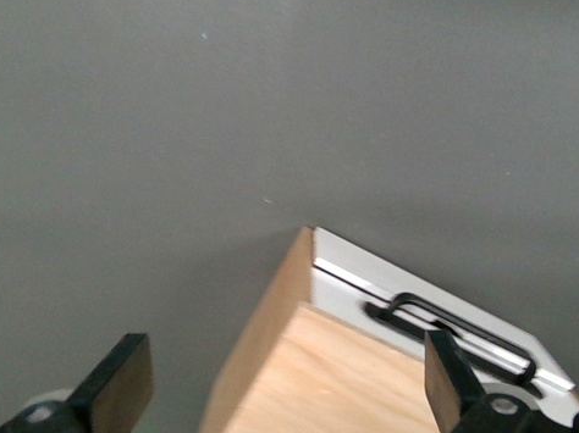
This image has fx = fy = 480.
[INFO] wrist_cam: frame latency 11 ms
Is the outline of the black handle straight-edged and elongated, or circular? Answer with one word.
Elongated
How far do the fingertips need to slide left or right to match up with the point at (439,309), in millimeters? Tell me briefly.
It's 122 mm right.
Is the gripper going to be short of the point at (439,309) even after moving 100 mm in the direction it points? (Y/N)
Y.
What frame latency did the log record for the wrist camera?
The log recorded a frame latency of 11 ms.
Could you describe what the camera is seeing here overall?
A wooden, box-like piece with a white front and a black handle sits against a plain grey surface. Two dark gripper fingers with brownish inner pads poke in from the lower left and lower right.
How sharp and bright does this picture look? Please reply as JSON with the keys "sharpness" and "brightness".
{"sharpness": "slightly soft", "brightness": "moderate"}
